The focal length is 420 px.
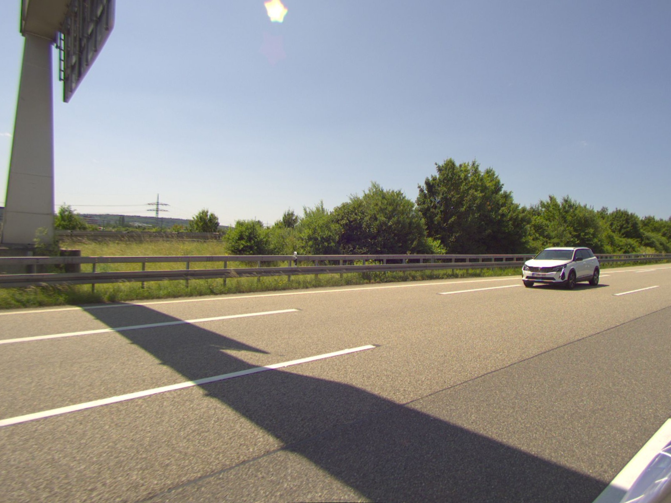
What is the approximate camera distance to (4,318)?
28.8 feet

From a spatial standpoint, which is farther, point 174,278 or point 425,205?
point 425,205

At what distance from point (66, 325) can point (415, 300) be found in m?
8.50

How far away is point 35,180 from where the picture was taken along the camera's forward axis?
12470mm

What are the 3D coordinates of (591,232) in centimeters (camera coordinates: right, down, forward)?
(2649, -193, 4285)

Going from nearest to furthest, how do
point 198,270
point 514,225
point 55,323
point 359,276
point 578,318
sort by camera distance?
point 55,323
point 578,318
point 198,270
point 359,276
point 514,225

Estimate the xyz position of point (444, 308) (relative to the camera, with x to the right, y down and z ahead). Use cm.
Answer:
(277, 139, 1054)

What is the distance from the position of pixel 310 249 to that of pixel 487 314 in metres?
12.1

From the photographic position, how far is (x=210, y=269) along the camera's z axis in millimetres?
15867

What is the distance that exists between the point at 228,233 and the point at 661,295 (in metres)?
16.7

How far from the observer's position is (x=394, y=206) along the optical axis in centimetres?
2267

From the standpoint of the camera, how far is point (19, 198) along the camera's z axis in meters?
12.2

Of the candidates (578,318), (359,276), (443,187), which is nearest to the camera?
(578,318)

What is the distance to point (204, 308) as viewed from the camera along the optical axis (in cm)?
1035

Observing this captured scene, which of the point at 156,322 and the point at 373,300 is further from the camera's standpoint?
the point at 373,300

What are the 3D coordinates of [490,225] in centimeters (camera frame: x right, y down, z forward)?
(1128, -182, 3016)

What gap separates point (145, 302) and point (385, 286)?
8.71m

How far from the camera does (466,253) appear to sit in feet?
92.3

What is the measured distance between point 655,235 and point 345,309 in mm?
71215

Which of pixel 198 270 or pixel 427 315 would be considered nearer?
pixel 427 315

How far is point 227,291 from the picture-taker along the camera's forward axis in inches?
542

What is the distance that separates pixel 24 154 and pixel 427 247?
19109 millimetres

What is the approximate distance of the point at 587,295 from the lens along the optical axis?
13647 mm
